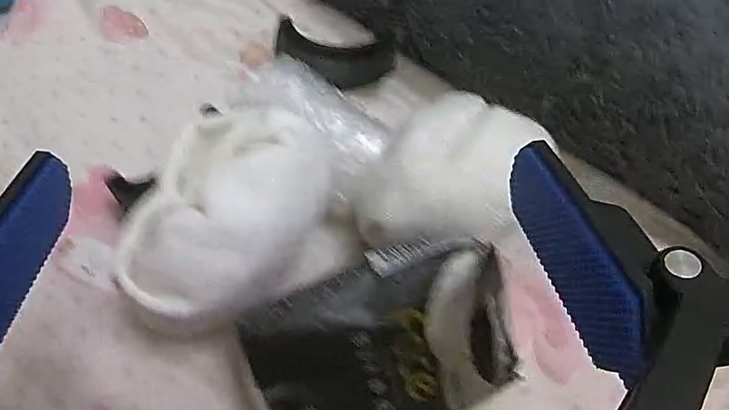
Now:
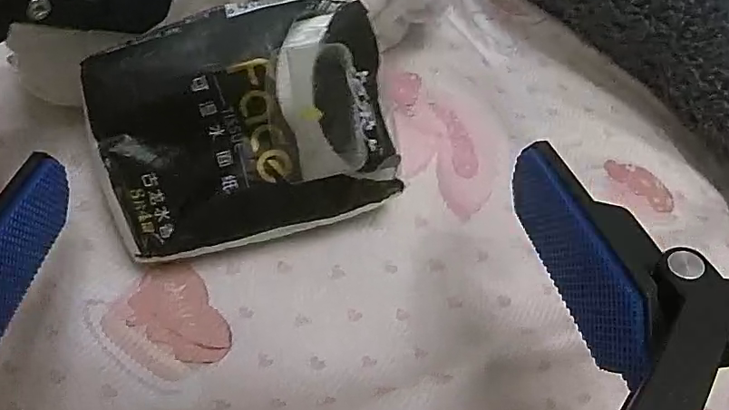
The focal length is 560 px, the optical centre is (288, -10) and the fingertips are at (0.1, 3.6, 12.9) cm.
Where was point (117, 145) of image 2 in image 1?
[283, 392]
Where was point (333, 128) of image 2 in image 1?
[481, 361]
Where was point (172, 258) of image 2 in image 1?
out of view
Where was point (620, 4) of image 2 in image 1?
[678, 176]
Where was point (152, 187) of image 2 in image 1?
out of view
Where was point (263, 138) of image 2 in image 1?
[410, 367]
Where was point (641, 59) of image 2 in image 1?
[690, 212]
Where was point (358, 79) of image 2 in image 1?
[495, 313]
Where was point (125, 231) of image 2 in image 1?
out of view
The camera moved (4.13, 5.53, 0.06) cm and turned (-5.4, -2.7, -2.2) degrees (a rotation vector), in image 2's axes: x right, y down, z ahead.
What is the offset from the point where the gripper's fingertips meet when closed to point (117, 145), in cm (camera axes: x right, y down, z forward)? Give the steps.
Match in image 1: (283, 392)
Lens distortion: large, but it has little effect on this depth
Corrected for the turn = (283, 392) rotated by (5.4, 2.7, 2.2) degrees = (295, 317)
Parallax in x = 295 - 117 = 178 px
Pixels from centre = 295 - 288 = 7 px
Depth = (focal length × move right - pixels from centre × move ahead) / parallax = (560 × 4.13 - 7 × 0.06) / 178 = (2312.8 - 0.42) / 178 = 2312.38 / 178 = 13.0 cm
Right of the camera ≈ -4.2 cm
Down from the camera ≈ 3.8 cm
Offset = (right, down, depth) - fingertips = (-4.2, 3.8, 13.0) - (0.1, 3.6, 12.9) = (-4.3, 0.2, 0.1) cm
Between the fingers? maybe
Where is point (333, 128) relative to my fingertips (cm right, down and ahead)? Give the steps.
Match in image 1: (481, 361)
Lens distortion: too large to triangulate
Estimated depth ≈ 12.1 cm
Right of the camera = (x - centre x) × depth / focal length = (333 - 288) × 12.1 / 560 = 1.0 cm
Down from the camera = (y - centre y) × depth / focal length = (128 - (-10)) × 12.1 / 560 = 3.0 cm
Offset = (right, down, depth) - fingertips = (1.0, 3.0, 12.1) - (0.1, 3.6, 12.9) = (0.9, -0.6, -0.8) cm
Between the fingers? yes
